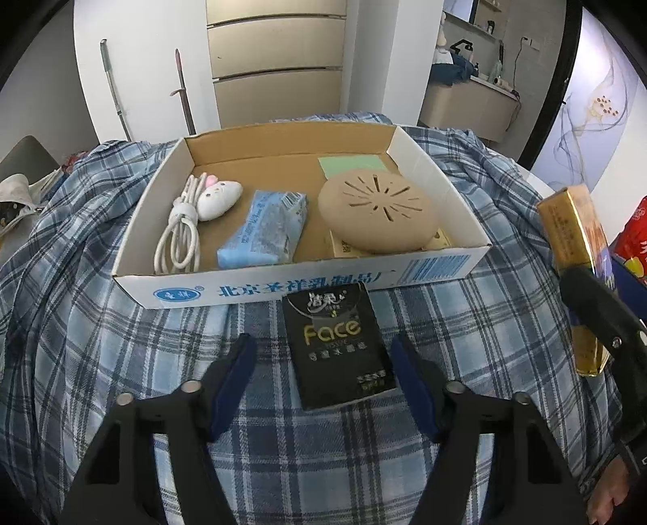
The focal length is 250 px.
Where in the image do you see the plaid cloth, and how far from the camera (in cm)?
(121, 343), 12.3 cm

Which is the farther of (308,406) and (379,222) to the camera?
(379,222)

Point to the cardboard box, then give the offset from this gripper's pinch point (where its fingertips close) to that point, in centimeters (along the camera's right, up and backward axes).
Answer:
[441,266], offset (7.6, 3.8, -1.7)

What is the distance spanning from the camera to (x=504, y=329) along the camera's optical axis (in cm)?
14.7

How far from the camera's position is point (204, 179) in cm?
17.6

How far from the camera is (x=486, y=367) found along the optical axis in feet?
0.430

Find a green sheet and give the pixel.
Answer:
(352, 163)

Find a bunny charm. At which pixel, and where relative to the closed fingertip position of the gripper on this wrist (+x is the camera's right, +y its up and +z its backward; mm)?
(220,200), offset (-79, 91, -44)

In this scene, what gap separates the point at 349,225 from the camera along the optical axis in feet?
0.454

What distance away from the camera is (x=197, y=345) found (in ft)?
0.429

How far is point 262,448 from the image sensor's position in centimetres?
10.3

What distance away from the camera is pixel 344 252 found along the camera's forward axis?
14.6cm

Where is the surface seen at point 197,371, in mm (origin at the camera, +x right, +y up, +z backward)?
(-72, -57, -122)

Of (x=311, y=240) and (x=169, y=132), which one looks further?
(x=169, y=132)

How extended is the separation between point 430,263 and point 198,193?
173 millimetres

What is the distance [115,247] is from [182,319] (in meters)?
0.124

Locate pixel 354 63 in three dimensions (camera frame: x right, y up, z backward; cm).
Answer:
(18.5, 127.1, -110.1)

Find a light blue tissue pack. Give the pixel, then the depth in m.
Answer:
(265, 230), 0.145 m

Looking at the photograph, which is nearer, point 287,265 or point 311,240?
point 287,265

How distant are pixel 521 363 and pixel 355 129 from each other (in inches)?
10.70

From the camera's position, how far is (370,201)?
15.1 centimetres

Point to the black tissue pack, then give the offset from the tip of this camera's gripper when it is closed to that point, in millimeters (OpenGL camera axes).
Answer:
[338, 343], offset (7, 0, 12)

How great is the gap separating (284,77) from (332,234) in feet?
3.162
